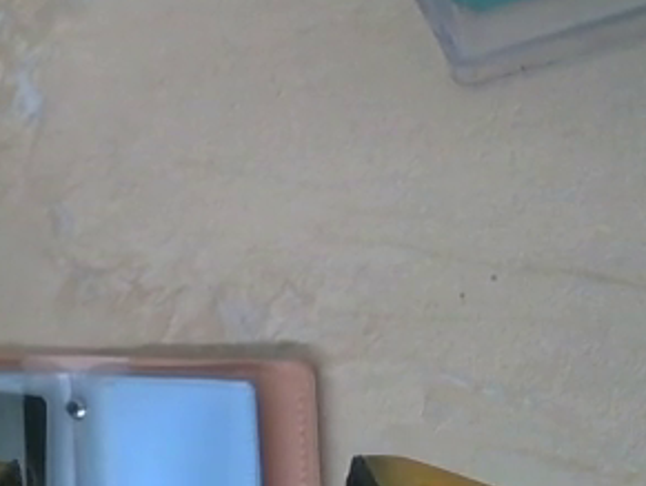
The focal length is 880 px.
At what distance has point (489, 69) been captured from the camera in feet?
0.747

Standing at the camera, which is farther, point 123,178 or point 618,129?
point 123,178

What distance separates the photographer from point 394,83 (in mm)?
237

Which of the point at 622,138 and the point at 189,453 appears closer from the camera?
the point at 622,138

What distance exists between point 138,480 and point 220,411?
0.115 feet

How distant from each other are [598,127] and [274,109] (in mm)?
85

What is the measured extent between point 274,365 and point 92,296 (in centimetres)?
6.5

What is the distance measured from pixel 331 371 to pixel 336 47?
3.48 inches

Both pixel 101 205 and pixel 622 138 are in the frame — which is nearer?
pixel 622 138

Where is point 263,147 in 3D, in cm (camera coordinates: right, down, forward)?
(-1.7, -2.7, 25.0)

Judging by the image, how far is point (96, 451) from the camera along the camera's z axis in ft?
0.855

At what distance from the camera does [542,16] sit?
0.733ft

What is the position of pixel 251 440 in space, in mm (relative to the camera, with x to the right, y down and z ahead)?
(-20, 53, 239)

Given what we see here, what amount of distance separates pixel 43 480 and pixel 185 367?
59 millimetres

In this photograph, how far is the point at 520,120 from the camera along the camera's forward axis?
0.740 feet

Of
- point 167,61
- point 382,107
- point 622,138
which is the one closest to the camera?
point 622,138

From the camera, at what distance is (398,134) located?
0.775 feet

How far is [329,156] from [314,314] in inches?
1.71

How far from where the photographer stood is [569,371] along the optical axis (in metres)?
0.221

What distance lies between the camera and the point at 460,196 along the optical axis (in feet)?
0.756

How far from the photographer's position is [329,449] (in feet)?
0.793

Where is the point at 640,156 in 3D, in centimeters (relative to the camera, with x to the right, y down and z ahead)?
(7.3, -2.1, 21.6)

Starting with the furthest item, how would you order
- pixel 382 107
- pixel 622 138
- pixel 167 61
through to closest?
1. pixel 167 61
2. pixel 382 107
3. pixel 622 138
